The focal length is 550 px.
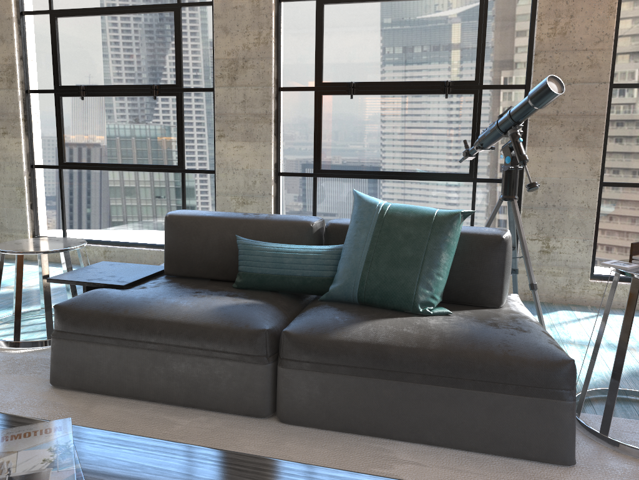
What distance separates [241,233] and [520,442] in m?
1.48

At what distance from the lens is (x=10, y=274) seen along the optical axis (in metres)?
4.31

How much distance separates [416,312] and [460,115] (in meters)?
2.13

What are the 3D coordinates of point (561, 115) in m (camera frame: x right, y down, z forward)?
(1.57, -0.80, 3.58)

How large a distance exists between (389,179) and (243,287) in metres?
1.86

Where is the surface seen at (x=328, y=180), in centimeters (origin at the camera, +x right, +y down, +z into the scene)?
(7, -44, 412)

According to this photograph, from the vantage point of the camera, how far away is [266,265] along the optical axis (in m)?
2.42

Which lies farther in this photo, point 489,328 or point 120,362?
point 120,362

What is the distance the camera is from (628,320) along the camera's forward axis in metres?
1.91

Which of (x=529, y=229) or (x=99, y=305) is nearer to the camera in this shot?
(x=99, y=305)

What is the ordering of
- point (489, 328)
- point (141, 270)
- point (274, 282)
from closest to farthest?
1. point (489, 328)
2. point (274, 282)
3. point (141, 270)

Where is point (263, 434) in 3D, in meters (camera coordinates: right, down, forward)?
(-0.20, 0.69, 1.97)

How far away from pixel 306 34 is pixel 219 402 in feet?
9.29

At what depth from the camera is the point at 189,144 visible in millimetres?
4362

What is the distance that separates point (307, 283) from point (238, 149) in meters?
2.08

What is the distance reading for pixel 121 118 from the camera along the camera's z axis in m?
4.48

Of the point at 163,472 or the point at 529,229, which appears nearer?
the point at 163,472

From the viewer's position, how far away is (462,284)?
2.33m

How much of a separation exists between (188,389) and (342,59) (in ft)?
8.81

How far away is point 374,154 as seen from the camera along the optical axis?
13.1ft

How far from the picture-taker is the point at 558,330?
319 centimetres

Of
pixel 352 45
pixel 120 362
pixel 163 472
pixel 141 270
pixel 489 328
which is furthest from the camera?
pixel 352 45

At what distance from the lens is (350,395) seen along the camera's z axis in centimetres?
196
